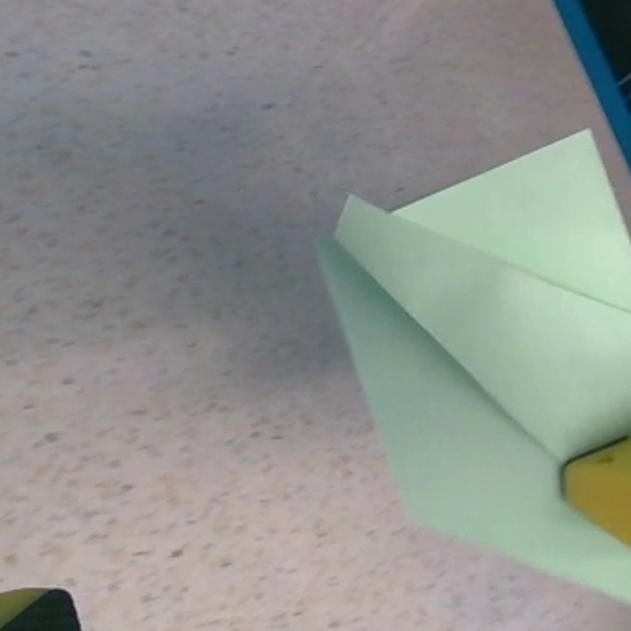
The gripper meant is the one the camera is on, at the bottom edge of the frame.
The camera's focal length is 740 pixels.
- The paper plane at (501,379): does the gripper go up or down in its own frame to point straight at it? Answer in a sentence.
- In the tool frame, pointing straight at the paper plane at (501,379) requires the gripper to move down.
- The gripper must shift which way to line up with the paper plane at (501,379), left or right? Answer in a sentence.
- To grasp the paper plane at (501,379), the jaws have to slide right.
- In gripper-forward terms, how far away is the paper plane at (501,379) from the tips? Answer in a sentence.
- The approach-axis offset between the TCP and the paper plane at (501,379) is 124 millimeters.
